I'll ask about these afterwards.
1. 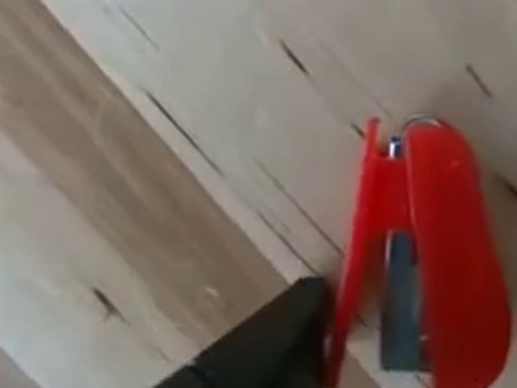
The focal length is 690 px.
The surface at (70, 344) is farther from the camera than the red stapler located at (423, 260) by 3 centimetres.
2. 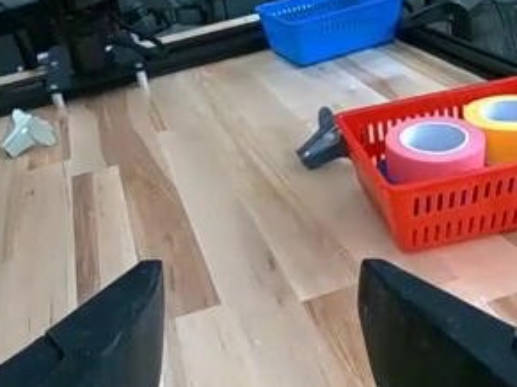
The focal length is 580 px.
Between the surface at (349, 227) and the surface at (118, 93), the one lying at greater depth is the surface at (118, 93).
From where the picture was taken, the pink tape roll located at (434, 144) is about 38 centimetres away.
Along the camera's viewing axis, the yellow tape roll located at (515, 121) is 38 centimetres out.
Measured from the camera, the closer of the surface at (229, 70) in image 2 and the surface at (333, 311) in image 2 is the surface at (333, 311) in image 2.
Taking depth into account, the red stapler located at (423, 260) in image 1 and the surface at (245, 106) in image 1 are 4 centimetres apart.
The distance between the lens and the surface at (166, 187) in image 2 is 48 centimetres.
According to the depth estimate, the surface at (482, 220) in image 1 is 9 centimetres from the camera.
